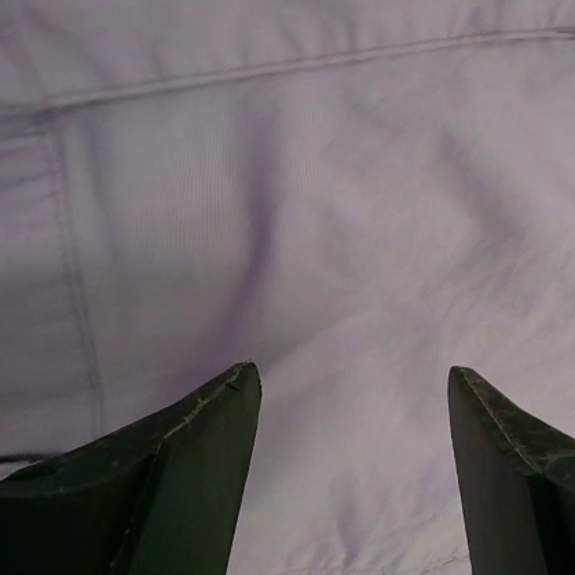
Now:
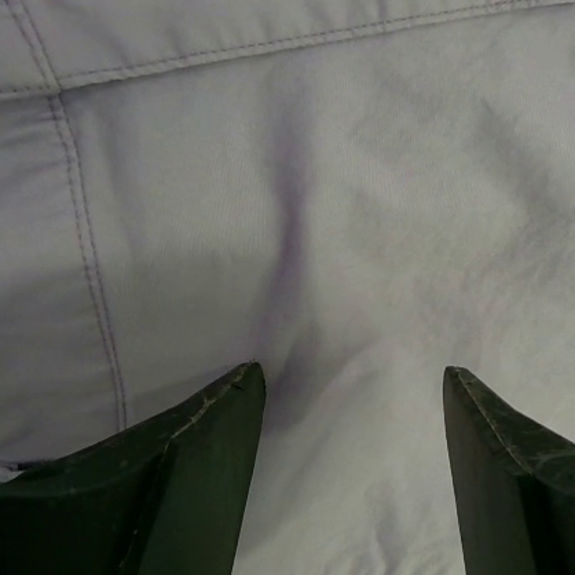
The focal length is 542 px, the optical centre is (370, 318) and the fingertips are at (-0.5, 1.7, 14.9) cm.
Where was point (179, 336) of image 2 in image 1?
[155, 338]
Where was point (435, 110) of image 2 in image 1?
[399, 133]
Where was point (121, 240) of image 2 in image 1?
[101, 248]
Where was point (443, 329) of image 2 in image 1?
[404, 334]
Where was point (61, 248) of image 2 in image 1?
[44, 255]
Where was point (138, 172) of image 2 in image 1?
[118, 185]
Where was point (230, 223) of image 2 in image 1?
[204, 234]
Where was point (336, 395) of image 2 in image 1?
[298, 393]
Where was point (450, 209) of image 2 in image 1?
[411, 224]
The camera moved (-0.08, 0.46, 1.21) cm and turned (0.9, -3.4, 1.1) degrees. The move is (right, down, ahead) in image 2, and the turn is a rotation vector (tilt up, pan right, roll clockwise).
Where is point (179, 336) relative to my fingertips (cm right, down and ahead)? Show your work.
Match in image 1: (155, 338)
Lens distortion: small
Without the rotation = (155, 338) rotated by (-0.9, 3.4, -1.1) degrees = (192, 350)
Shift in y = 350 - 336 = 14 px
Pixels from centre = 350 - 318 = 32 px
Depth = (focal length * move down - pixels from centre * move ahead) / shift = (542 * 0.46 - 32 * 1.21) / 14 = (249.32 - 38.72) / 14 = 210.6 / 14 = 15.0 cm
Right of the camera = (x - centre x) * depth / focal length = (179 - 370) * 15.0 / 542 = -5.3 cm
Down from the camera = (y - centre y) * depth / focal length = (336 - 318) * 15.0 / 542 = 0.5 cm
Offset = (right, down, depth) - fingertips = (-5.3, 0.5, 15.0) - (-0.5, 1.7, 14.9) = (-4.8, -1.2, 0.1) cm
Would the fingertips close on that exact spot? maybe
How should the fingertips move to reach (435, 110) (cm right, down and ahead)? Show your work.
Match in image 1: (399, 133)
Lens distortion: small
Without the rotation = (399, 133) rotated by (-0.9, 3.4, -1.1) degrees = (428, 141)
Shift in y = 141 - 110 = 31 px
Pixels from centre = 141 - 318 = -177 px
Depth = (focal length * move down - pixels from centre * move ahead) / shift = (542 * 0.46 - (-177) * 1.21) / 31 = (249.32 - (-214.17)) / 31 = 463.49 / 31 = 15.0 cm
Right of the camera = (x - centre x) * depth / focal length = (435 - 370) * 15.0 / 542 = 1.8 cm
Down from the camera = (y - centre y) * depth / focal length = (110 - 318) * 15.0 / 542 = -5.8 cm
Offset = (right, down, depth) - fingertips = (1.8, -5.8, 15.0) - (-0.5, 1.7, 14.9) = (2.3, -7.5, 0.1) cm
Would the fingertips close on that exact spot? no
